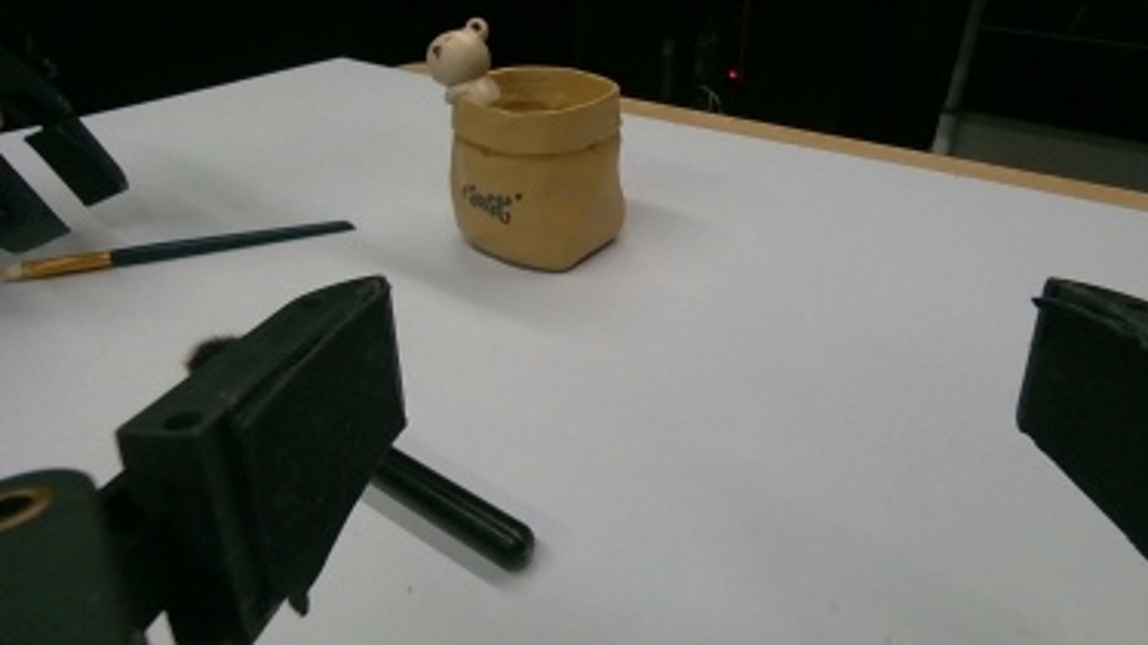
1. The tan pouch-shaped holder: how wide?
For the tan pouch-shaped holder, the width is 0.076 m.
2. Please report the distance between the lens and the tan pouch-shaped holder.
The camera depth at the tan pouch-shaped holder is 0.278 m.
